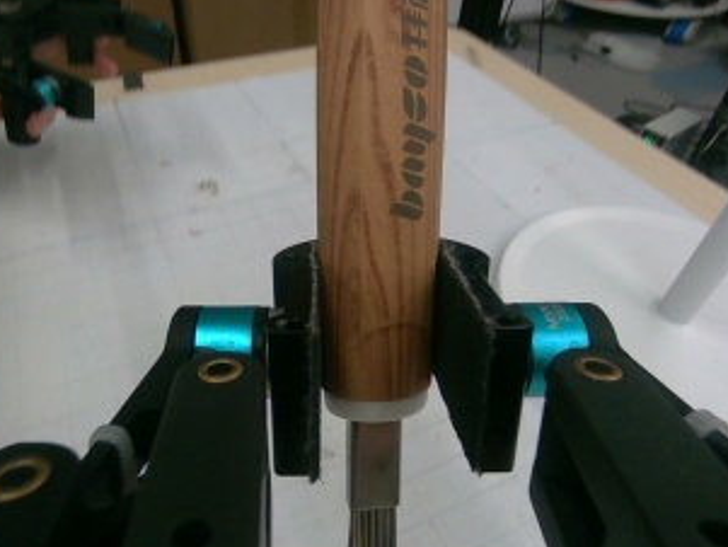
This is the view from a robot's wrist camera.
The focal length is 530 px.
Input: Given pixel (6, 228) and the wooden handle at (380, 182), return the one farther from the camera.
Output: My answer is pixel (6, 228).
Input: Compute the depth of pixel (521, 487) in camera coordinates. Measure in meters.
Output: Pixel (521, 487) sits about 0.25 m away.
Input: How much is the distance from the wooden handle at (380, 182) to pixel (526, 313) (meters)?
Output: Close to 0.03 m.
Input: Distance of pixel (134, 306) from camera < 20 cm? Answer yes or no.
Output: No.
